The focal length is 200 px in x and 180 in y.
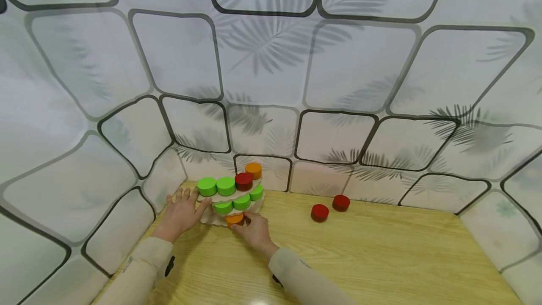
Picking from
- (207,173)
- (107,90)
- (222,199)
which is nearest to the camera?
(107,90)

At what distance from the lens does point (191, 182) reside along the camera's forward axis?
77.6cm

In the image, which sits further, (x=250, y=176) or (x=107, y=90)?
(x=250, y=176)

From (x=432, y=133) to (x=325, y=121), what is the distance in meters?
0.266

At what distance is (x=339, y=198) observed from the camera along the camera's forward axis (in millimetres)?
687

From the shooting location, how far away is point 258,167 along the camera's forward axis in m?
0.640

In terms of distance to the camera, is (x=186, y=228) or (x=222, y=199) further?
(x=222, y=199)

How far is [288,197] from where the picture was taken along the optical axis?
2.405 ft

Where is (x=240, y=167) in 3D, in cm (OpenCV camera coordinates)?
(-9.9, 5.6, 68.8)

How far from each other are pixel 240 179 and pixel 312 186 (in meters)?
0.267

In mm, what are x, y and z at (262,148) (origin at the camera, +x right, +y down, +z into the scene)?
(-23, -13, 620)

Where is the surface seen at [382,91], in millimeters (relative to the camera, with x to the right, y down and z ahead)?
(249, -148, 449)

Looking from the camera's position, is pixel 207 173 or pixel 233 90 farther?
pixel 207 173

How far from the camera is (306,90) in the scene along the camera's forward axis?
0.468m

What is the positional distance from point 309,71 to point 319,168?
33.3cm

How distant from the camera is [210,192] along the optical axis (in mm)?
581

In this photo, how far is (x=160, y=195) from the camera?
642 millimetres

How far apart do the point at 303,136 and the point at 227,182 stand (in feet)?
0.861

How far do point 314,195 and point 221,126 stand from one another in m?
0.432

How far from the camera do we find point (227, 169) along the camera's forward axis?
0.697 m

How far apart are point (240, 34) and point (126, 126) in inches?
13.88

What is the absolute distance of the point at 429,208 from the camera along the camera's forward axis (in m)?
0.708

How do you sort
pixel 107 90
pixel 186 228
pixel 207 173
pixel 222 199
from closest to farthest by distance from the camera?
pixel 107 90
pixel 186 228
pixel 222 199
pixel 207 173
